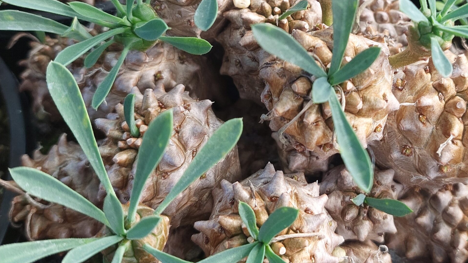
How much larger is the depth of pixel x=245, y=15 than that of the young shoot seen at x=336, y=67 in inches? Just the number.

1.9

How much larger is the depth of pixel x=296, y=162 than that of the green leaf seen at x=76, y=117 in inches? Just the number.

1.4

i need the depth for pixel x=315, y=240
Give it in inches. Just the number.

9.6

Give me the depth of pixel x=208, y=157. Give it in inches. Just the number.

8.6

